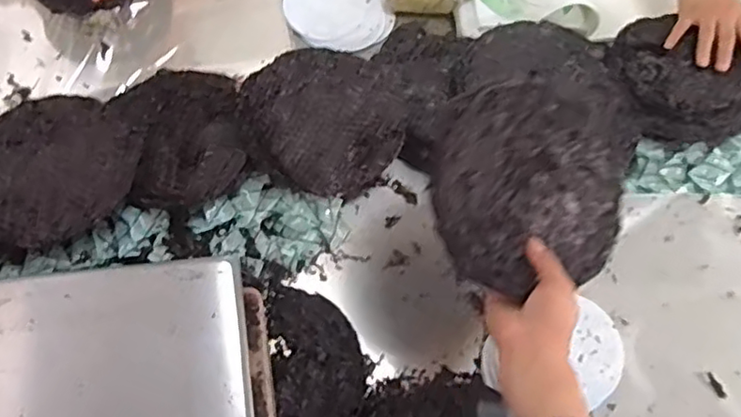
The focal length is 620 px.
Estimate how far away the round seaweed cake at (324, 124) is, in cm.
80.1
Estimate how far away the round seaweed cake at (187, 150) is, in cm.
77.5
